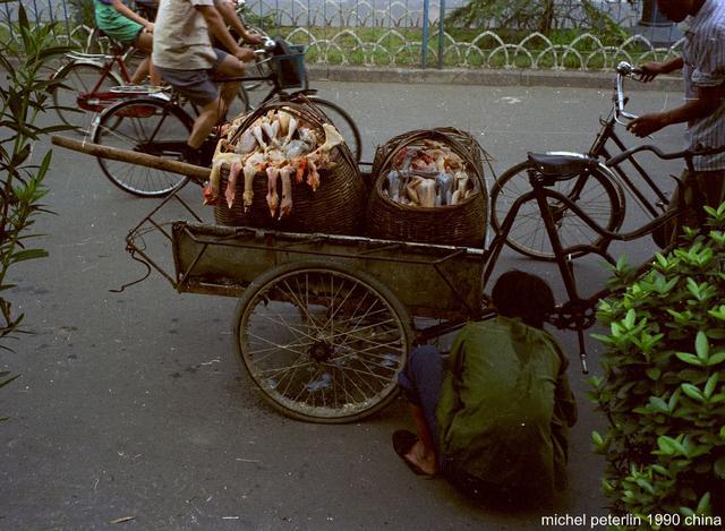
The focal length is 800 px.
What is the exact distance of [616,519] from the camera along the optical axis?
7.68 ft

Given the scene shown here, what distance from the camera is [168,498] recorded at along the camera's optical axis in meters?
3.32

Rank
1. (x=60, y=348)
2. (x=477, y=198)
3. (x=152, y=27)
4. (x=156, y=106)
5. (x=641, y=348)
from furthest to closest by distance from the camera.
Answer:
1. (x=152, y=27)
2. (x=156, y=106)
3. (x=60, y=348)
4. (x=477, y=198)
5. (x=641, y=348)

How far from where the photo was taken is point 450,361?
314 centimetres

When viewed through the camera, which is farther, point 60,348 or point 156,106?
point 156,106

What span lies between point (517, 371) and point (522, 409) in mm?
138

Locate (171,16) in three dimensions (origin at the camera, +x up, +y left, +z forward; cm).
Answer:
(179, 137, 571)

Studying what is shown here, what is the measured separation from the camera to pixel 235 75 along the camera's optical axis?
20.3 feet

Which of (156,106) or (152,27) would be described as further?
(152,27)

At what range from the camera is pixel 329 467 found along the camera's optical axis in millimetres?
3516

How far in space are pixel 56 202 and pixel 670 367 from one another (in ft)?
17.3

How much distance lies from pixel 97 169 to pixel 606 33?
22.1 feet

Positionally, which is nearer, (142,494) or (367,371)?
(142,494)

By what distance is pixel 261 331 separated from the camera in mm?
4574

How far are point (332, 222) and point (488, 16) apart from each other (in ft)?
24.2

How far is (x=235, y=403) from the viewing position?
395cm

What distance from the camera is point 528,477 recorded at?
9.97 ft

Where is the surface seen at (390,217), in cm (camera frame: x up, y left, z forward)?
(22, -13, 361)

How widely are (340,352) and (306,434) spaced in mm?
431

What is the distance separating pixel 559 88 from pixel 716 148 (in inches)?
229

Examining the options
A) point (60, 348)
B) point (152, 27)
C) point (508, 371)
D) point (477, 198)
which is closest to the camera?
point (508, 371)

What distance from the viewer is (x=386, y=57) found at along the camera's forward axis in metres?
9.90

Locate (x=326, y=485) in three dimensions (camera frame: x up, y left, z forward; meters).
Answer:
(-0.94, 0.15, 3.42)
